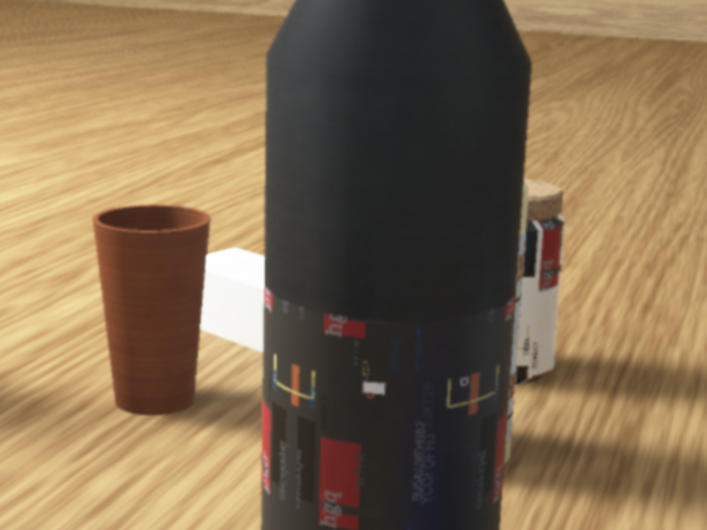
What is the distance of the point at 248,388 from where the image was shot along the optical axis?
717mm

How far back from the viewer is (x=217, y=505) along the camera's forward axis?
0.57 m

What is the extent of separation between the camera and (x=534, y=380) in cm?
73.8

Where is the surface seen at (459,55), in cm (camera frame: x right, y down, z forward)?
(3.2, -6.3, 34.8)

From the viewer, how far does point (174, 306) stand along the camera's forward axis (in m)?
0.65

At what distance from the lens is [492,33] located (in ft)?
1.17

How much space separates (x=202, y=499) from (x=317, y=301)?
23.9cm

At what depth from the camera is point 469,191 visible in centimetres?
35.9

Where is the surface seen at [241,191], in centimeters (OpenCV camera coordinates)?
(-12.0, -7.9, 125.0)

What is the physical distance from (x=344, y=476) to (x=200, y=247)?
297 mm

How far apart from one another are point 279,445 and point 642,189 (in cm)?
100.3

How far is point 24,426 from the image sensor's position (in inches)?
25.70

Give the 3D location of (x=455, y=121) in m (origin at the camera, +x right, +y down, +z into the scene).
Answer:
(0.031, -0.043, 0.350)

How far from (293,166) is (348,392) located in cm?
7.4

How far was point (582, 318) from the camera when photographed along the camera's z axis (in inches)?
34.12

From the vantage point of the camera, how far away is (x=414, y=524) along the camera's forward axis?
0.39 metres

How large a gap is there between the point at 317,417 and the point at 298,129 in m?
0.09
